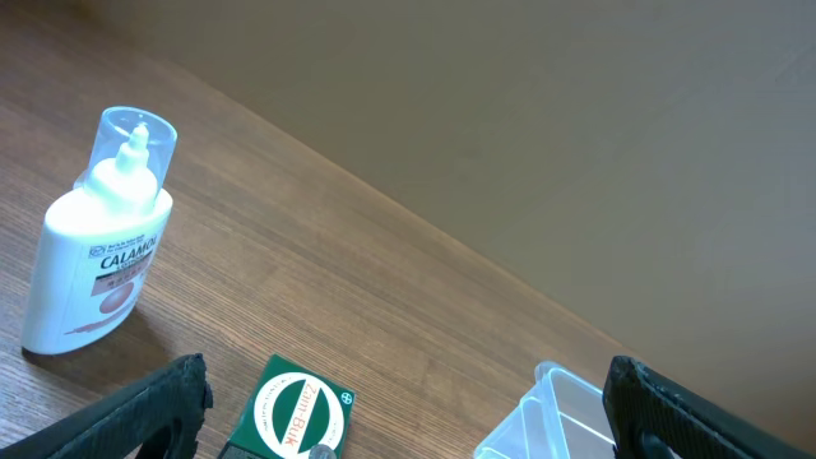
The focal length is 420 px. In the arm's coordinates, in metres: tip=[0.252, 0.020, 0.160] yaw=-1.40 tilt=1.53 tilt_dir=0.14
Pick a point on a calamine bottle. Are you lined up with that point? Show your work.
Calamine bottle: at (98, 242)
Going straight down, the gripper lands: below the picture
Offset right in the picture ≈ -0.109 m
Offset up in the picture ≈ 0.092 m
Picture right, in the arm's axes = (cos(yaw), sin(yaw)) = (cos(-1.40), sin(-1.40)) = (0.170, -0.985)
Picture up, in the arm's axes = (-sin(yaw), cos(yaw)) = (0.985, 0.170)
Move = offset right × picture right + offset up × picture up = -0.109 × (0.170, -0.985) + 0.092 × (0.985, 0.170) = (0.072, 0.123) m
Target = tip + move = (0.252, 0.020) + (0.072, 0.123) = (0.324, 0.143) m
Length of the move = √(0.072² + 0.123²) = 0.143 m
Lined up (within 0.02 m)? 0.143 ≥ 0.02, so no
